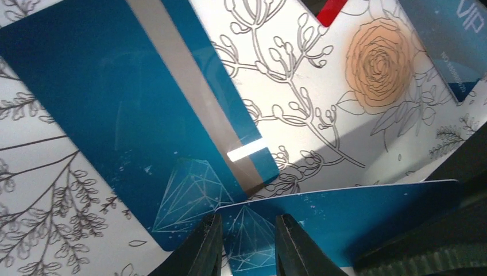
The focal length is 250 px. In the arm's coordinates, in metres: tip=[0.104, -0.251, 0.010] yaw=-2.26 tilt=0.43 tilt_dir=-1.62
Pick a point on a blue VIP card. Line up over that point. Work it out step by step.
Blue VIP card: at (448, 21)
Going straight down, the gripper lands at: (247, 224)
Gap right in the image ~ 0.103 m
Gap up in the image ~ 0.082 m
Image right, in the arm's axes = (cos(yaw), sin(yaw)) = (cos(-2.26), sin(-2.26)) = (-0.636, -0.772)
Image up, in the arm's axes = (-sin(yaw), cos(yaw)) = (0.772, -0.636)
Move = gap right * image right + gap up * image up = 0.103 * (-0.636, -0.772) + 0.082 * (0.772, -0.636) = (-0.002, -0.132) m
New position = tip + move = (0.104, -0.251) + (-0.002, -0.132) = (0.102, -0.383) m
Distance to move = sqrt((-0.002)**2 + (-0.132)**2) = 0.132 m
Lined up already (within 0.02 m)? 0.132 >= 0.02, so no
